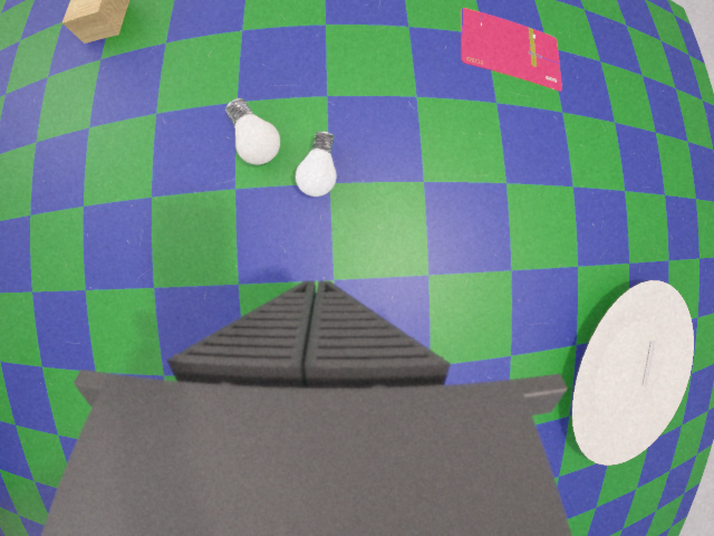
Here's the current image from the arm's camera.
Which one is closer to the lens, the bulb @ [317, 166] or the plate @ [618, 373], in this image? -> The bulb
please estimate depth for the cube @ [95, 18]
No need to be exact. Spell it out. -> Seventeen centimetres
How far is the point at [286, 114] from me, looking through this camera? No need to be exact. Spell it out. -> Twenty-two centimetres
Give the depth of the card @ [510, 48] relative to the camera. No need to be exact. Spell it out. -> Twenty-three centimetres
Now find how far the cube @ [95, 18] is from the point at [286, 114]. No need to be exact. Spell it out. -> Seventeen centimetres
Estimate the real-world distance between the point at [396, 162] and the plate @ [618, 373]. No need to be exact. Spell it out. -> Twenty-four centimetres
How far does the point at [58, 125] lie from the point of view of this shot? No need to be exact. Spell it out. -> Twenty centimetres
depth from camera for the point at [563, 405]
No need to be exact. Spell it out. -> Twenty-four centimetres
